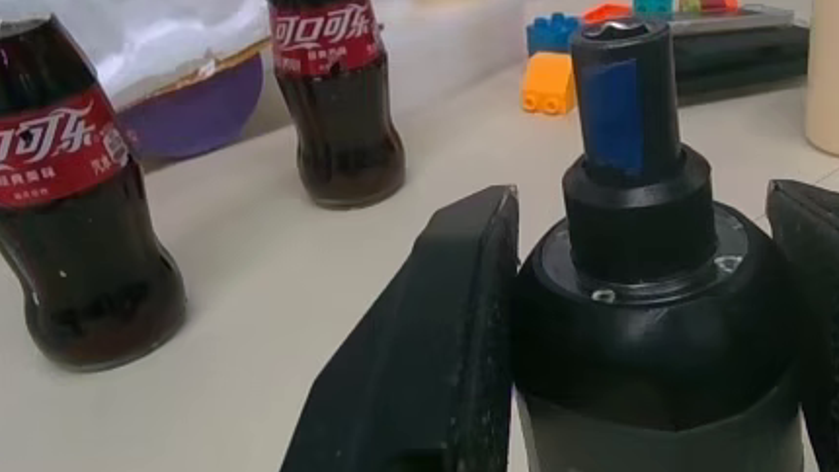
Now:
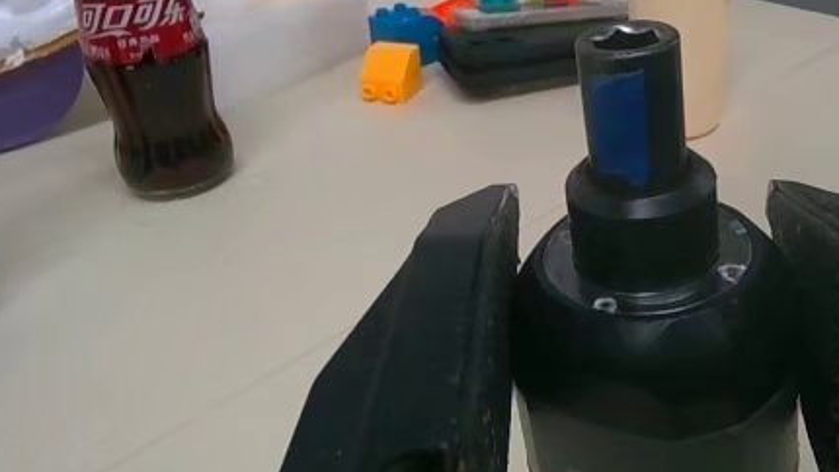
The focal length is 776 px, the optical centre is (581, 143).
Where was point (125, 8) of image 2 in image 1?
[316, 21]
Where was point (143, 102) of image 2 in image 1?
[327, 113]
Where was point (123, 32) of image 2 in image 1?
[314, 44]
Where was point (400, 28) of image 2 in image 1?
[559, 38]
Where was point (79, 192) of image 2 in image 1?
[262, 198]
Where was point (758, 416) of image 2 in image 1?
on the gripper
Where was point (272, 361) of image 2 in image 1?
hidden
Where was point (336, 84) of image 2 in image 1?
[495, 94]
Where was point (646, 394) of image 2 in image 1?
on the gripper
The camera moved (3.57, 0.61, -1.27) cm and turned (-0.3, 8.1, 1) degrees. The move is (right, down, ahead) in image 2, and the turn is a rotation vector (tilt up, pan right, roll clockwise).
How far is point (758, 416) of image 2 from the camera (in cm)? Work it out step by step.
In image 1: it moves with the camera, so can't triangulate
Depth by eye ≈ 8.0 cm
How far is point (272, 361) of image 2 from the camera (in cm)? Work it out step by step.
In image 1: hidden, so can't triangulate
Depth by eye ≈ 29.5 cm
